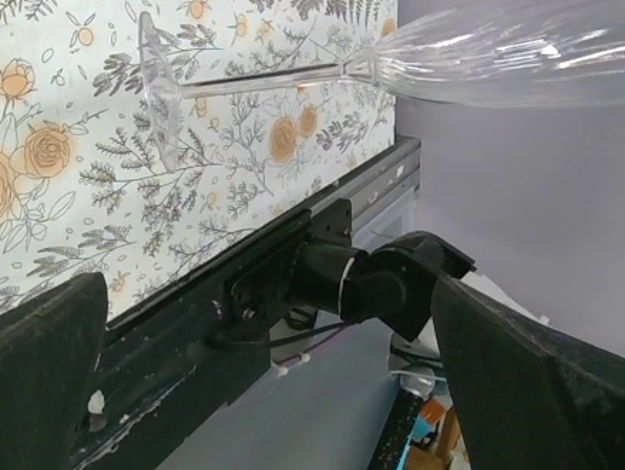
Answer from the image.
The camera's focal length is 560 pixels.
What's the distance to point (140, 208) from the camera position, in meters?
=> 0.34 m
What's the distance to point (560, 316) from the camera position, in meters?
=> 0.72 m
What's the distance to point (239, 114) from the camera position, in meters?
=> 0.41 m
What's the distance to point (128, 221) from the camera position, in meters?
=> 0.34 m
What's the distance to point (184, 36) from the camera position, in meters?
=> 0.35 m
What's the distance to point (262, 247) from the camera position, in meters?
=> 0.47 m
